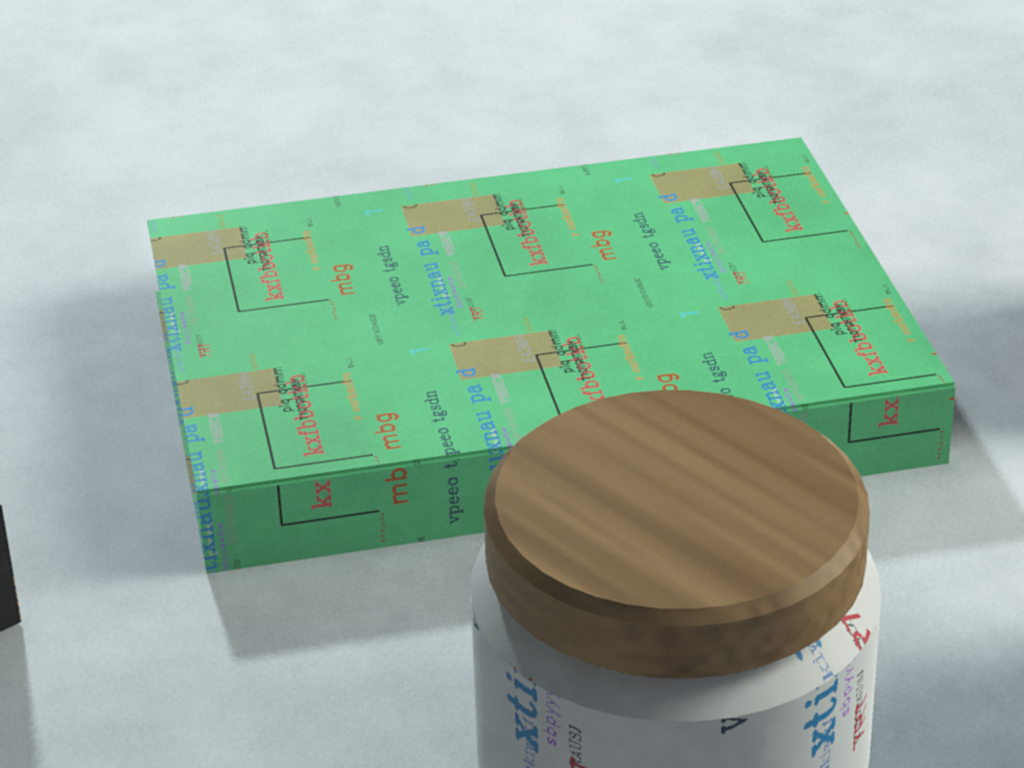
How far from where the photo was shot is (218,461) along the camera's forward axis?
0.616 metres

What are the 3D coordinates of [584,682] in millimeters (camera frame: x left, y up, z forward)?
(-12, -50, 431)

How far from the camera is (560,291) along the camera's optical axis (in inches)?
26.55

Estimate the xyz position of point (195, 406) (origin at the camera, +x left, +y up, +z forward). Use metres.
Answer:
(0.078, -0.006, 0.635)

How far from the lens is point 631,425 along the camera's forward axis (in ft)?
1.514

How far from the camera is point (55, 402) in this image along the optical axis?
68.1 centimetres

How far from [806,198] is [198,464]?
19.5cm

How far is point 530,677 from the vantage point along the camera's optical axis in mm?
436

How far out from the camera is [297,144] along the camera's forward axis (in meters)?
0.792

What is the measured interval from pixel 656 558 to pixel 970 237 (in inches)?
13.12

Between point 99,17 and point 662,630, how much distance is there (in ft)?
1.650

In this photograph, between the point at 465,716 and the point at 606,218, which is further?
the point at 606,218

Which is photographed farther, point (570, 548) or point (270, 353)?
point (270, 353)

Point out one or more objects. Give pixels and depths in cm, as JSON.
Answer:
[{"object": "book", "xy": [512, 325], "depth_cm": 66.2}]

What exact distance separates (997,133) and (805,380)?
18.3cm

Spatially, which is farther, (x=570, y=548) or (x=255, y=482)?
(x=255, y=482)

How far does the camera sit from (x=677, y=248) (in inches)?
27.19

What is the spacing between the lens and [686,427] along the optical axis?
461 mm
